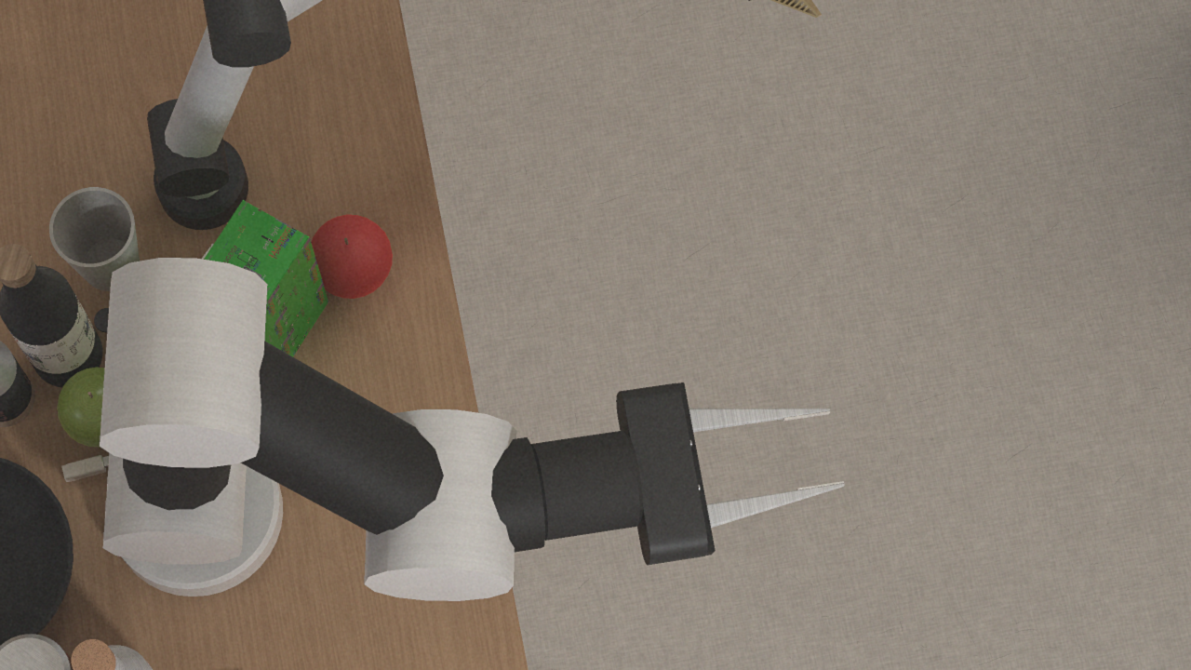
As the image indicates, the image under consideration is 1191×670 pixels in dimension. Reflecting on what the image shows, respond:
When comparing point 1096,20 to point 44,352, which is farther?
point 1096,20

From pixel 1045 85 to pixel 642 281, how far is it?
0.560 meters

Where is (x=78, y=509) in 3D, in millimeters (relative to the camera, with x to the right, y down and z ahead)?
(-429, 145, 2303)

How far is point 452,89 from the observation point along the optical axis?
134.70 inches

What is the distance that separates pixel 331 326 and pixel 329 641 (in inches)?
10.70

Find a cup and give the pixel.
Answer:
[95, 234]

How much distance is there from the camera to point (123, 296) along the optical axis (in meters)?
1.884

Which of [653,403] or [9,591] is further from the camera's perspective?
[9,591]

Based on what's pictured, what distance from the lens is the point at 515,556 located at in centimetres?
323.7

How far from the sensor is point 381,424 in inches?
77.48

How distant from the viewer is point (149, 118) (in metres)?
2.293

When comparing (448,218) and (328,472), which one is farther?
(448,218)

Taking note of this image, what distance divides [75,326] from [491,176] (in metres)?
1.200

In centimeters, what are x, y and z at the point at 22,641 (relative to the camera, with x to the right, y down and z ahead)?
(-44.3, 23.7, 214.4)

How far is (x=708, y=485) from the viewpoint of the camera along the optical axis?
3.263 m

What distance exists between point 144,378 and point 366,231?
1.600 ft

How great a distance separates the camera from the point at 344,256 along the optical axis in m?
2.303

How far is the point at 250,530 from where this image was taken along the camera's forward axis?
2260 millimetres
